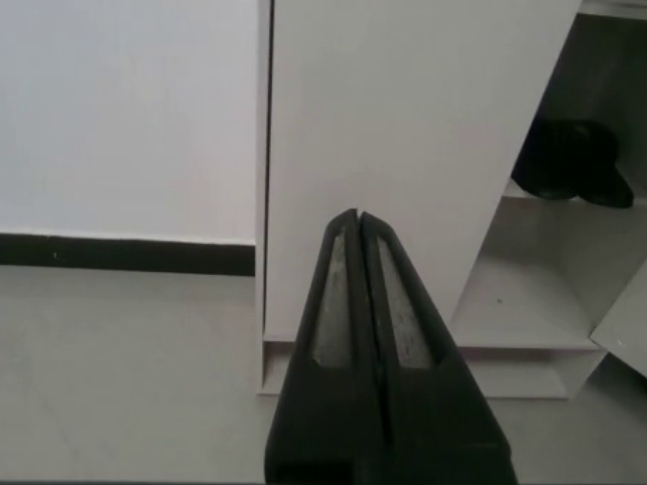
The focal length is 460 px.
> closer one? point (x=140, y=343) / point (x=403, y=65)
point (x=403, y=65)
> In terms of depth, which comes first from the camera: point (x=637, y=83) or point (x=83, y=260)?
point (x=637, y=83)
> How far from the camera would you say point (x=599, y=413) is? Give it in centimeters.
83.7cm
> Measure how far point (x=541, y=340) and point (x=403, y=65) are from each other. Give it in centimeters.
52.8cm
> Measure how far point (x=140, y=343) and point (x=83, y=260) are from each other. Give it in centimeters.
23.4cm
> Please give distance of point (x=599, y=413) from point (x=637, y=83). Give it in centimeters.
57.4cm
> i need the depth for point (x=478, y=326)
Give it in centimeters.
75.7cm
> At what distance from the camera does point (x=541, y=340) appear? Give it in centimeters.
74.6cm
